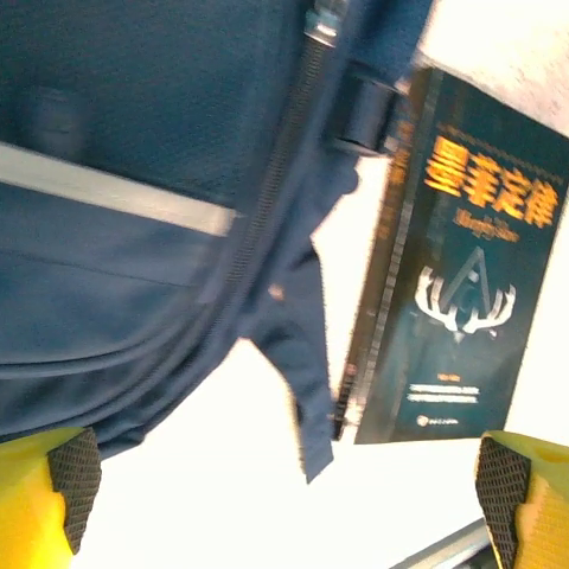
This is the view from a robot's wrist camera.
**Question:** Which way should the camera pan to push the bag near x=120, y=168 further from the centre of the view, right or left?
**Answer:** Right

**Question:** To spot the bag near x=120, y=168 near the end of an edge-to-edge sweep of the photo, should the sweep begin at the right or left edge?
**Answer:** Right

